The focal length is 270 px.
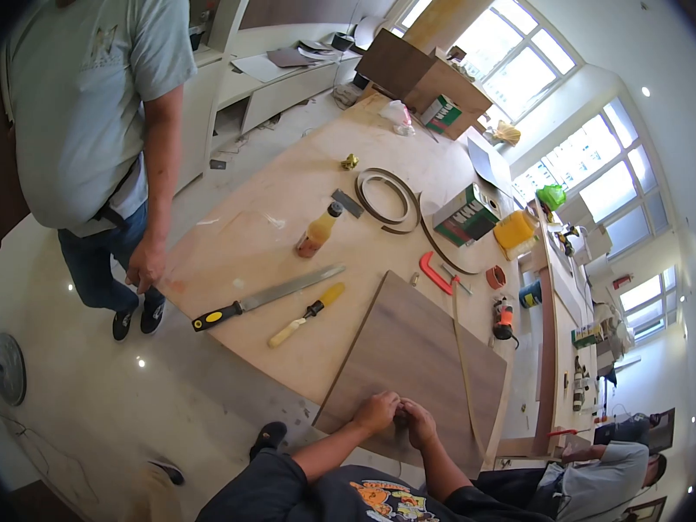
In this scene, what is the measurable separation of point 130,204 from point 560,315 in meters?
2.099

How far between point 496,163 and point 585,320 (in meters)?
1.600

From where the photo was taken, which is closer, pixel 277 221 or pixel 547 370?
pixel 277 221

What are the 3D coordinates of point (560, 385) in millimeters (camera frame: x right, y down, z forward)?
(1158, 680, 998)

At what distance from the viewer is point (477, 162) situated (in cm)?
163.8

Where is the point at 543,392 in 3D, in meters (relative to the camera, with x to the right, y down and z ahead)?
(1.182, 0.798, 1.156)

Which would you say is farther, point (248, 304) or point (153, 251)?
point (248, 304)

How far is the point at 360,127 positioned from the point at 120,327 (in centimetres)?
148.3

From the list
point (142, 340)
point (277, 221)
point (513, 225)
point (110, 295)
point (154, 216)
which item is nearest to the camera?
point (154, 216)

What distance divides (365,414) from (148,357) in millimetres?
1099

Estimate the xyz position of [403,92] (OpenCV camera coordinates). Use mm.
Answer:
(352, -1088, 1460)

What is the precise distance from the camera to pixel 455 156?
4.939 feet

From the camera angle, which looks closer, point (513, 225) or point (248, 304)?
point (248, 304)

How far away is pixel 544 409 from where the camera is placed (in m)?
1.046

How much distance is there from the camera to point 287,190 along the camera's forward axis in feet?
2.512

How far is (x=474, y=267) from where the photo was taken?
1020mm

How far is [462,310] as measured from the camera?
0.888 m

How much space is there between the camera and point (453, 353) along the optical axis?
748mm

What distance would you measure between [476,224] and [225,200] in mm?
846

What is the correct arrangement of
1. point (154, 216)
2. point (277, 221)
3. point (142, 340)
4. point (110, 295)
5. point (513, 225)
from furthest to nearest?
1. point (513, 225)
2. point (142, 340)
3. point (110, 295)
4. point (277, 221)
5. point (154, 216)

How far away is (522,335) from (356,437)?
2.887 meters

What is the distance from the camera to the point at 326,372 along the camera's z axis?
577 mm

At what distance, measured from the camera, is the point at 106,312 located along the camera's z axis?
2.912 feet
